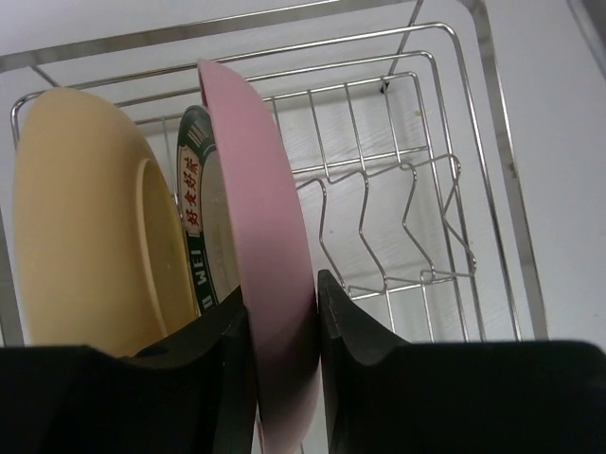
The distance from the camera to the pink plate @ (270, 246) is 108 millimetres.
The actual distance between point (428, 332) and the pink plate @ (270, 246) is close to 265 millimetres.
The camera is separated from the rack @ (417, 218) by 328 millimetres.
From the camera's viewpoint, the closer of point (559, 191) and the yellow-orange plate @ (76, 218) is the yellow-orange plate @ (76, 218).
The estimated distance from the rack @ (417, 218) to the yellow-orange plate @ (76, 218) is 266 millimetres.
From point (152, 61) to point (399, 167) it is 232 millimetres.
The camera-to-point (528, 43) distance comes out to 337 millimetres.
